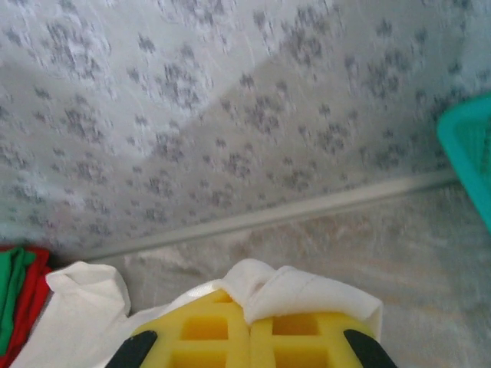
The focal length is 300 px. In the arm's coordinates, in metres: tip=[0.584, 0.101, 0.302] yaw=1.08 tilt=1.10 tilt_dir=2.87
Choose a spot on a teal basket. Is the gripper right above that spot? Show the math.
Teal basket: pixel (464, 126)
Going straight down, the gripper lands at: (357, 361)
Gap right in the image ≈ 0.149 m
Gap up in the image ≈ 0.178 m
Image right, in the arm's axes = (cos(yaw), sin(yaw)) = (cos(1.08), sin(1.08)) = (0.471, 0.882)
Image up, in the arm's axes = (-sin(yaw), cos(yaw)) = (-0.882, 0.471)
Move = gap right × image right + gap up × image up = 0.149 × (0.471, 0.882) + 0.178 × (-0.882, 0.471) = (-0.087, 0.215) m
New position = tip + move = (0.584, 0.101) + (-0.087, 0.215) = (0.497, 0.316) m
Distance to move = √((-0.087)² + 0.215²) = 0.232 m
Lined up (within 0.02 m)? 0.232 ≥ 0.02, so no
